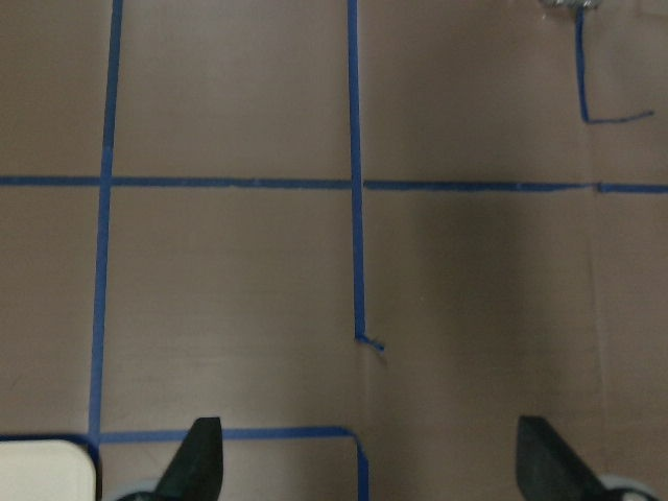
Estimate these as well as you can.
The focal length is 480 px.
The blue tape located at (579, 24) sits 0.479m from the camera.
